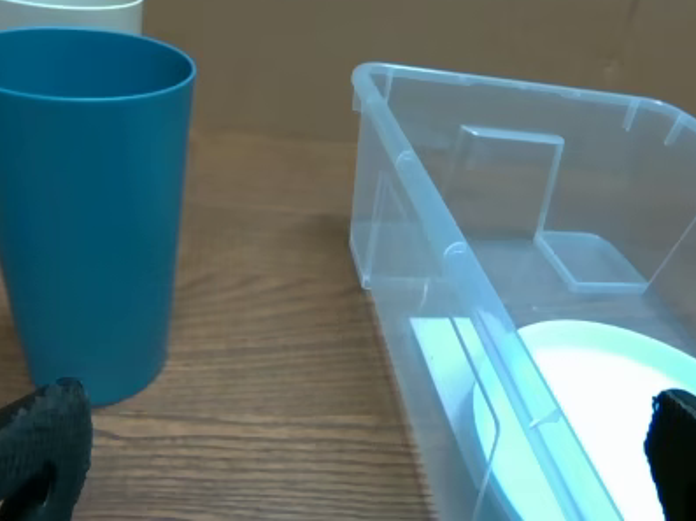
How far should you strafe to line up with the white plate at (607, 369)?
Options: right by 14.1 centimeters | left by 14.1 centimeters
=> right by 14.1 centimeters
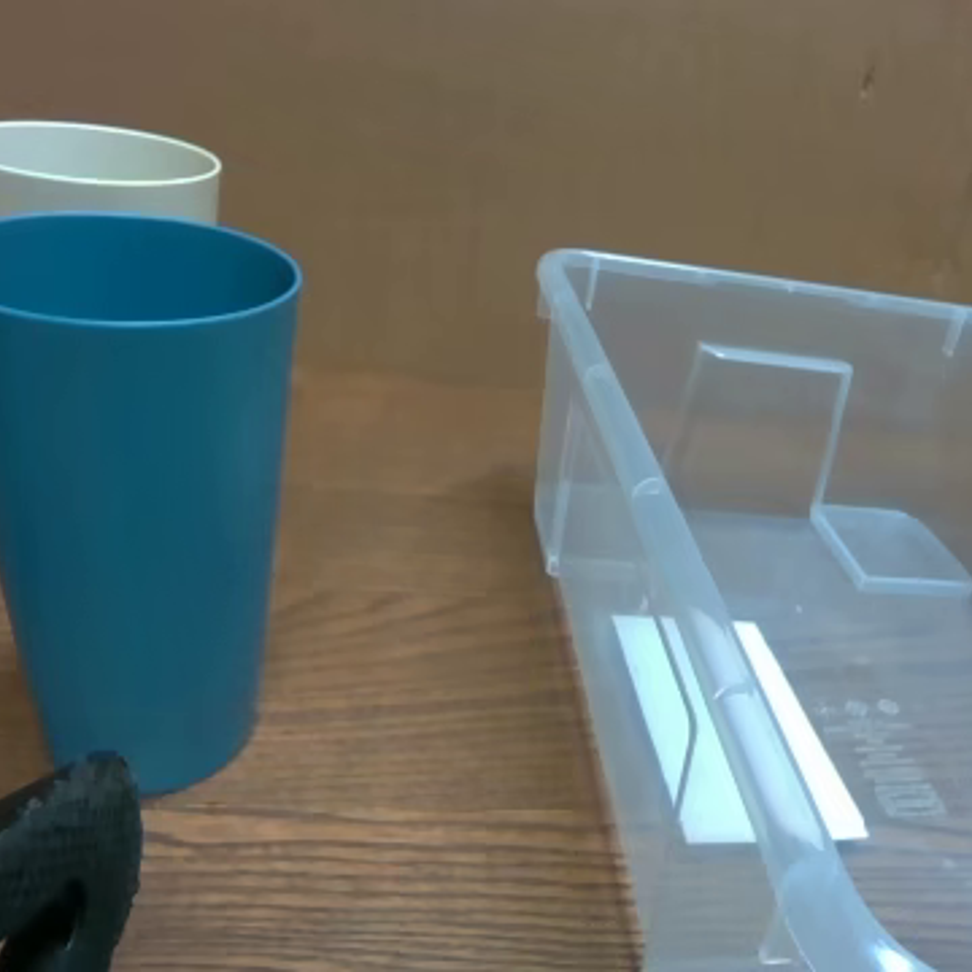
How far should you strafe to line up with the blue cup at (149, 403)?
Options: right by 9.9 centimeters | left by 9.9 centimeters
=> left by 9.9 centimeters
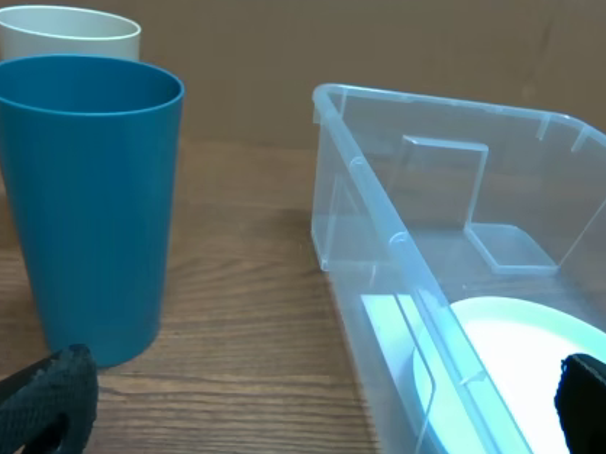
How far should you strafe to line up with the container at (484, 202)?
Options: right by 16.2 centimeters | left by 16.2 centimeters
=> right by 16.2 centimeters
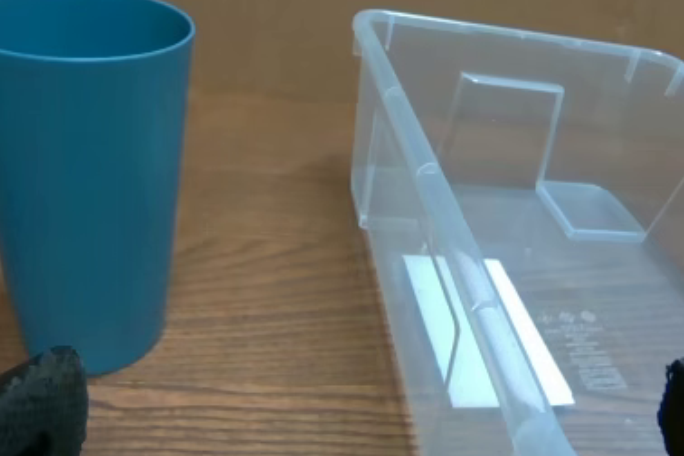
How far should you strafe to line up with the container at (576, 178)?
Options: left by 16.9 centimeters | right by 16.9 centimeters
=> right by 16.9 centimeters
